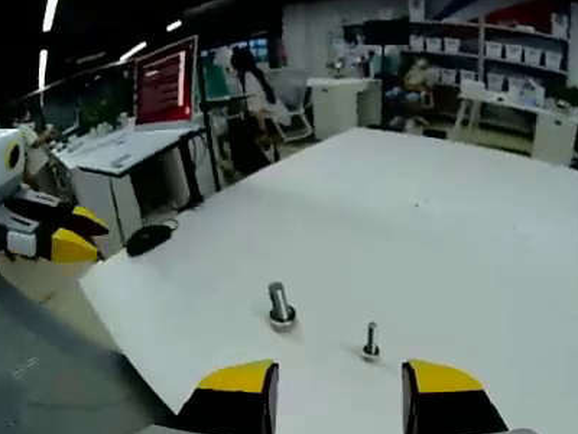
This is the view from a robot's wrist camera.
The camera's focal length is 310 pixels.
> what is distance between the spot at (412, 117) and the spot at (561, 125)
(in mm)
Close to 2580 millimetres.
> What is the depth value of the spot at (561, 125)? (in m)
About 1.871 metres from the camera.
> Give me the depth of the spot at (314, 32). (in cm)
Somewhere near 548.9 centimetres.
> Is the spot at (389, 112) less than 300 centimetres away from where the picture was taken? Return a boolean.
false
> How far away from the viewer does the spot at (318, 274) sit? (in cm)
Roughly 47.7 centimetres from the viewpoint.
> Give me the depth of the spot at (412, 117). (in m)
The spot at (412, 117) sits about 4.301 metres away.
